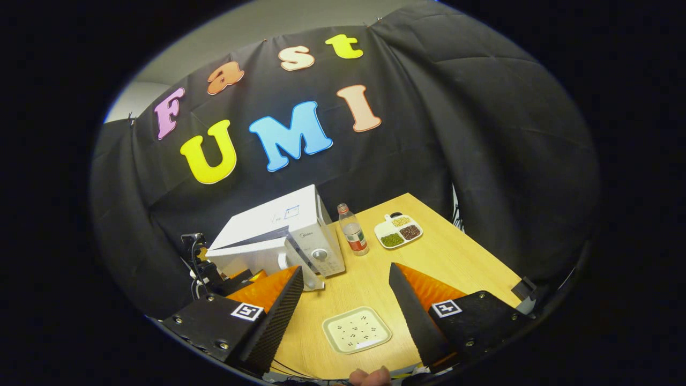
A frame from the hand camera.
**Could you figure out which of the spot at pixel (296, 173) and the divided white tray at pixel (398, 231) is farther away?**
I'd go with the spot at pixel (296, 173).

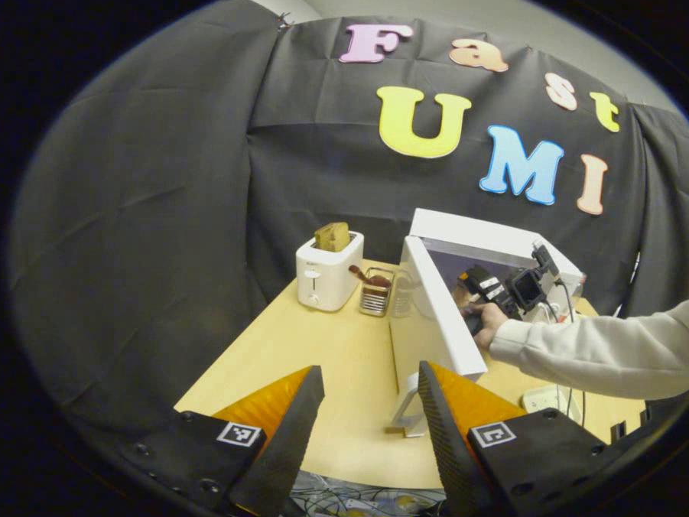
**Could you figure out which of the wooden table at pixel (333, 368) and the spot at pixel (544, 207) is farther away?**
I'd go with the spot at pixel (544, 207).

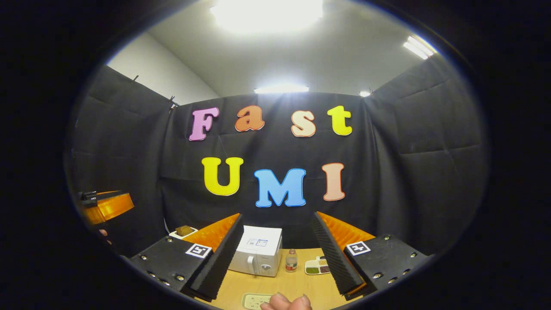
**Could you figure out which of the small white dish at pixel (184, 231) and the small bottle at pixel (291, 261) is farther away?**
I'd go with the small white dish.

